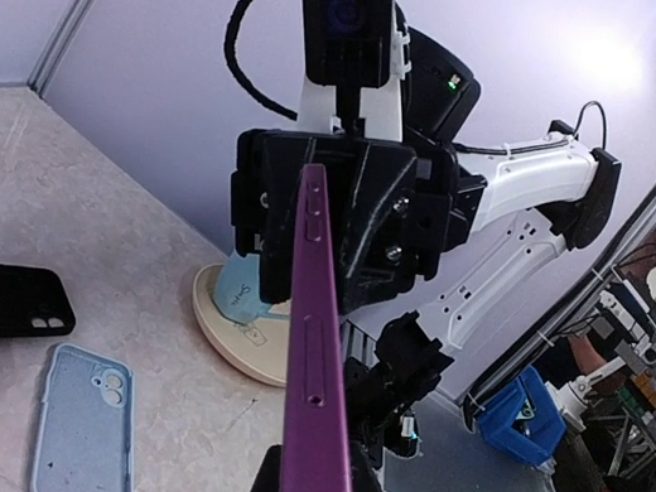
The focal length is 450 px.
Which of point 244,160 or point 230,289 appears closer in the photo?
point 244,160

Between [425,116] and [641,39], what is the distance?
0.619 meters

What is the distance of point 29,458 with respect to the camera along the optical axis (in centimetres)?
23.6

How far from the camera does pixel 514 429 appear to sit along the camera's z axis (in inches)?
28.28

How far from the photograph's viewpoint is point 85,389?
12.49 inches

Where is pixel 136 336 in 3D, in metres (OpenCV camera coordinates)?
(-0.191, 0.091, 0.413)

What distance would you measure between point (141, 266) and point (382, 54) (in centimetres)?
43.2

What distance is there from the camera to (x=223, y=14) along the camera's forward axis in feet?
2.094

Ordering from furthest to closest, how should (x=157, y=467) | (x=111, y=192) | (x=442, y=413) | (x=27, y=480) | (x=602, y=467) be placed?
(x=602, y=467)
(x=442, y=413)
(x=111, y=192)
(x=157, y=467)
(x=27, y=480)

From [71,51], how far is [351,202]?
79.8 cm

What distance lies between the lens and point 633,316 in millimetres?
668

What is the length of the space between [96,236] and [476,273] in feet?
1.508

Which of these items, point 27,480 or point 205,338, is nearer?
point 27,480

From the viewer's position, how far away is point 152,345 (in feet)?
1.370

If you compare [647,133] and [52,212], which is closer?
[52,212]

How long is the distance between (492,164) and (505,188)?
0.080 ft

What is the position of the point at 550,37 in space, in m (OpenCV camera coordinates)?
(0.358, -0.329, 0.596)

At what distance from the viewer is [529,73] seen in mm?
618

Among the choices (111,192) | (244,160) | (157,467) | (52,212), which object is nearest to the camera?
(244,160)

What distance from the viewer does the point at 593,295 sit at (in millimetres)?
692

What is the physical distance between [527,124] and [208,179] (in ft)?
1.731

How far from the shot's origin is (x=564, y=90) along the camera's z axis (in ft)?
2.026

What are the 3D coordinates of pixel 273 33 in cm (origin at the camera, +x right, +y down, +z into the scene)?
(-8.3, -33.1, 63.7)
